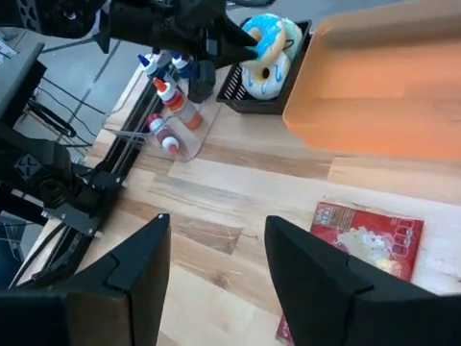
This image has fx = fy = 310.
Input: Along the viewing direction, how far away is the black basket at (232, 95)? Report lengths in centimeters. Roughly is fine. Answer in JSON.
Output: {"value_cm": 52}
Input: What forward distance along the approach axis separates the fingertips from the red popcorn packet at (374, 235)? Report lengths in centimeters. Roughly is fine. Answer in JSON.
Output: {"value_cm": 19}
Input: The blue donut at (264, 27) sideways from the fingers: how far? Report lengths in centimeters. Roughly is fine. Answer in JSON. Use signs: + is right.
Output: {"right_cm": 10}
